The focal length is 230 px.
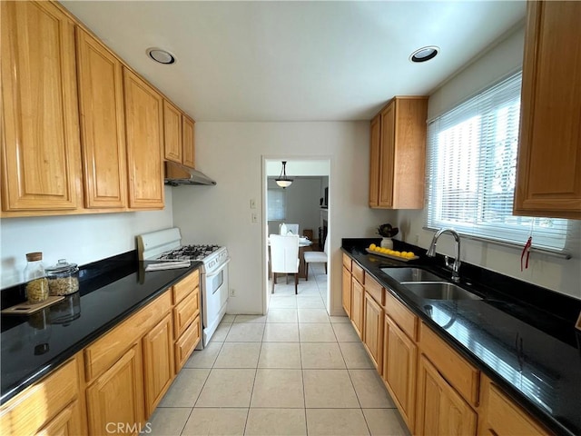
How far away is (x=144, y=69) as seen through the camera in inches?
67.9

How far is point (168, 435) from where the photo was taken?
1448 mm

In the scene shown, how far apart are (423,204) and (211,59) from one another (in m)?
2.22

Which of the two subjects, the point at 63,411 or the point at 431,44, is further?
the point at 431,44

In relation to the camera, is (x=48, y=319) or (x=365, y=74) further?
(x=365, y=74)

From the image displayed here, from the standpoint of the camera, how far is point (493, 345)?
883mm

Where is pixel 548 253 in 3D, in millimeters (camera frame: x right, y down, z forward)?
(1306, 181, 1156)

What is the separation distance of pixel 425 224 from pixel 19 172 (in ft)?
9.27

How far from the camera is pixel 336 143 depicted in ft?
9.39

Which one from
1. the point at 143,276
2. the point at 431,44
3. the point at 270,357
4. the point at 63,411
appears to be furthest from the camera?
the point at 270,357

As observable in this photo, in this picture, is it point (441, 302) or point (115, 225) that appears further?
point (115, 225)

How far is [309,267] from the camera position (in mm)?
5387

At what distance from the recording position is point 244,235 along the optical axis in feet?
9.64

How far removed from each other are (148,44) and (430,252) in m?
2.33

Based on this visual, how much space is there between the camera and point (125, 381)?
120 centimetres

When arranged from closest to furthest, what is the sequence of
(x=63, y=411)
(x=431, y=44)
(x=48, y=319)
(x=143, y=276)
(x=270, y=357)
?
(x=63, y=411) → (x=48, y=319) → (x=431, y=44) → (x=143, y=276) → (x=270, y=357)

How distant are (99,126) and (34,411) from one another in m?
1.41

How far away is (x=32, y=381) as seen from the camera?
72 centimetres

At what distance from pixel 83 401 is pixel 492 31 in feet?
9.14

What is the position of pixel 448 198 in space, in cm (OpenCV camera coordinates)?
(134, -16, 193)

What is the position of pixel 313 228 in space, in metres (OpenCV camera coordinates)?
(0.79, 0.36, 7.80)

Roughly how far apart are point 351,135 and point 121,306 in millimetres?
2775

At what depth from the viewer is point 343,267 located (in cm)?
288
